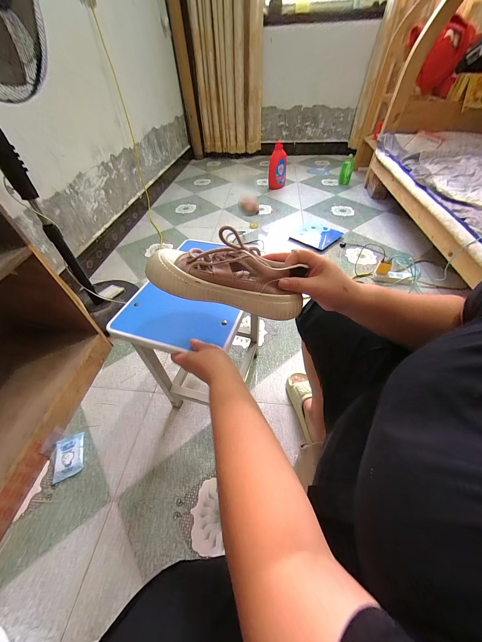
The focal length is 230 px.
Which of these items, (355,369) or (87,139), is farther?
(87,139)

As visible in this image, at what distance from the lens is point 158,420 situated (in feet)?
2.440

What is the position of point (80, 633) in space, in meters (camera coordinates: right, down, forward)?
(-0.330, 0.644, 0.468)

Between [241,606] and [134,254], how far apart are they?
158.1 centimetres

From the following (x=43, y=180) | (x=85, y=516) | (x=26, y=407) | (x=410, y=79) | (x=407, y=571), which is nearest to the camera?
(x=407, y=571)

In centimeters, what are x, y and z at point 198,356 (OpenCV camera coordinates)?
(-6.5, 5.4, 34.7)

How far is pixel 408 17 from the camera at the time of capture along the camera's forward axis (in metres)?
1.639

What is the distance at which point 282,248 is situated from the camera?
1480mm

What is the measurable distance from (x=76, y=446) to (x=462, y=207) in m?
1.825

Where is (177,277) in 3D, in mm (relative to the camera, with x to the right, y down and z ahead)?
(-89, -62, 319)

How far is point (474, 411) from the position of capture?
16.9 centimetres

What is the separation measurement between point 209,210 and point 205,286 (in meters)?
1.804

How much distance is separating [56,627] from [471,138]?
118.66 inches

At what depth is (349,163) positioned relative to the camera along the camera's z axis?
1.933 metres

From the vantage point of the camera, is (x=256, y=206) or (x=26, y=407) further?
(x=256, y=206)

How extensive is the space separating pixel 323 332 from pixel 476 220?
106.3 centimetres

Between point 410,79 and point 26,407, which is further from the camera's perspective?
point 410,79

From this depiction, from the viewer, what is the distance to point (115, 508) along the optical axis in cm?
59.8

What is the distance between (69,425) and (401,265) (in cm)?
164.1

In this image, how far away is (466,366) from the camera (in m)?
0.191

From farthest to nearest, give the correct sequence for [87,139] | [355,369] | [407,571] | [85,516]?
1. [87,139]
2. [85,516]
3. [355,369]
4. [407,571]

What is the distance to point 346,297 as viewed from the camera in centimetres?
31.0

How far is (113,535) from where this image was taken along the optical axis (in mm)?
568
